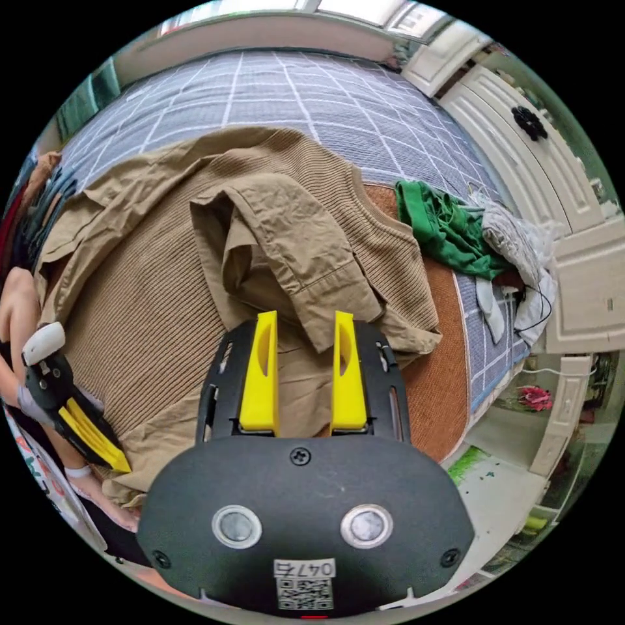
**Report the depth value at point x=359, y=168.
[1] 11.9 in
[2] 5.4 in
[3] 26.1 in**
1

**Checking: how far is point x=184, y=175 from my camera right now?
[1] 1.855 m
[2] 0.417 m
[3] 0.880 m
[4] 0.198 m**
4

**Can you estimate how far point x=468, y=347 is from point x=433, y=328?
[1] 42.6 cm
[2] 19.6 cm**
2

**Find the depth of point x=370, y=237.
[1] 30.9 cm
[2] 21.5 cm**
1

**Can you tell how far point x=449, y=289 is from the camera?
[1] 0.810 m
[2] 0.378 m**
2

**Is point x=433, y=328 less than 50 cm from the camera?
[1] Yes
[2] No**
1

